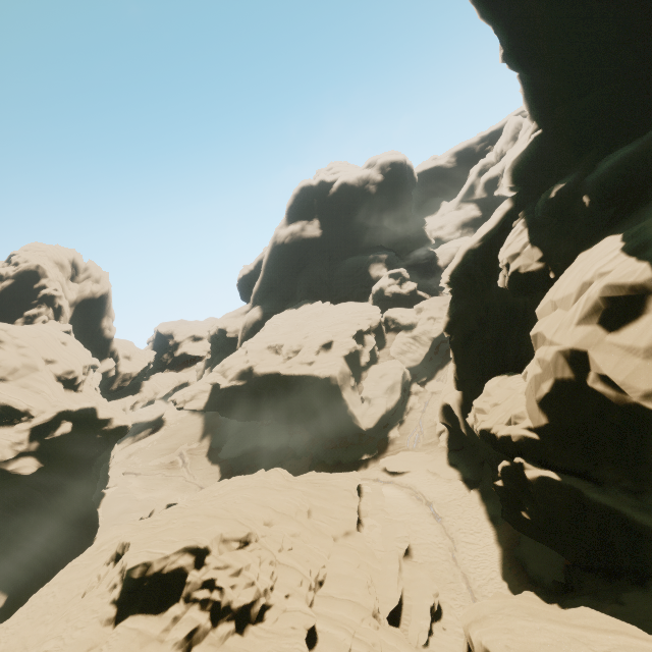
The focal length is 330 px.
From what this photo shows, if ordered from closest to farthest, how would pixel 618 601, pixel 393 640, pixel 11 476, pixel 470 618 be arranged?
pixel 470 618, pixel 618 601, pixel 393 640, pixel 11 476

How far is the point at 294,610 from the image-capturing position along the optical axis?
16.2 m

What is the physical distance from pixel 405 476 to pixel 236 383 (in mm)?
27200

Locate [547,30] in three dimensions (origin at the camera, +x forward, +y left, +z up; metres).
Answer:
(17.25, -11.72, 15.66)

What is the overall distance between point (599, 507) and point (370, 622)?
1327 centimetres

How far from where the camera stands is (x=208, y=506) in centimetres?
2473

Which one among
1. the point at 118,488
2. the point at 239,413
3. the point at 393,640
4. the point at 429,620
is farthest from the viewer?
the point at 118,488

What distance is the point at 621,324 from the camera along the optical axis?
11680 millimetres

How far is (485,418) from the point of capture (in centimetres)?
1886

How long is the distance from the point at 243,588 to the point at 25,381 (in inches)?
1787

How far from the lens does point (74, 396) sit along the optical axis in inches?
1924

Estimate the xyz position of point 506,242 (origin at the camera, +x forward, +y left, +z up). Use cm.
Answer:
(2125, -1179, 541)

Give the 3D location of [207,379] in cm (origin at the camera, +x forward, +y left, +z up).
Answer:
(5181, 1886, -850)

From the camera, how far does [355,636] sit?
16578mm

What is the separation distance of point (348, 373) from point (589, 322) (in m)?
33.4

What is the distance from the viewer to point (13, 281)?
199 ft

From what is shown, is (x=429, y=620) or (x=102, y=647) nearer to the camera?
(x=102, y=647)

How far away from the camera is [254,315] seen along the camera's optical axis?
7669cm

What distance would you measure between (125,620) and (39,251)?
267 ft

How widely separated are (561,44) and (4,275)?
84.6 m

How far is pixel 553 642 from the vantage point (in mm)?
7848

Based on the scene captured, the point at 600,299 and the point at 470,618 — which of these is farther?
the point at 600,299

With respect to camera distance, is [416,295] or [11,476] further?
[416,295]
